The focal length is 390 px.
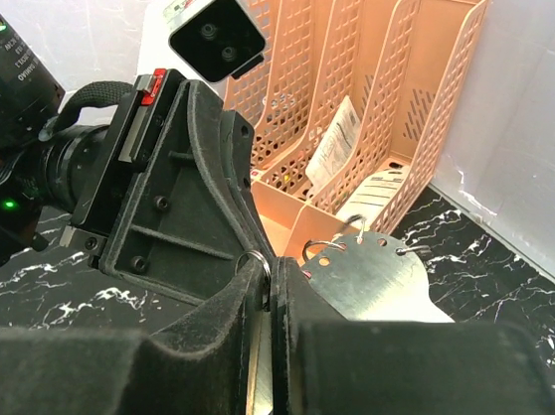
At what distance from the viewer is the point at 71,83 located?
0.602 metres

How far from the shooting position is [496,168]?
543 mm

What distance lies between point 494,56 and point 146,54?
1.539 feet

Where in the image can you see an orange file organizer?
[368,97]

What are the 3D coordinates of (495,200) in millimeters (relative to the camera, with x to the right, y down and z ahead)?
(319, -11, 559)

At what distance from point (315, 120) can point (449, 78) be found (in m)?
0.192

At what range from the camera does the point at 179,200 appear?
0.187m

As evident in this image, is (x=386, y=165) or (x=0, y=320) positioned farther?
(x=386, y=165)

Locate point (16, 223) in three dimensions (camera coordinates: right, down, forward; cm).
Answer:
(-15.7, 1.0, 23.8)

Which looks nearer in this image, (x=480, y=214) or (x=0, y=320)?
(x=0, y=320)

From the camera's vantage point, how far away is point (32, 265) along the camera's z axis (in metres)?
0.542

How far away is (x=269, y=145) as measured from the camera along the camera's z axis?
66.0cm

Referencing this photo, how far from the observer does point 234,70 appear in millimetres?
229

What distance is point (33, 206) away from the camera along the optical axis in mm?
245

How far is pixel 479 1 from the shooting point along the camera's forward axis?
464 millimetres

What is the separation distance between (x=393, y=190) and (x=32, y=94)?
1.507 ft

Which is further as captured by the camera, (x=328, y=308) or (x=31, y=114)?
(x=31, y=114)
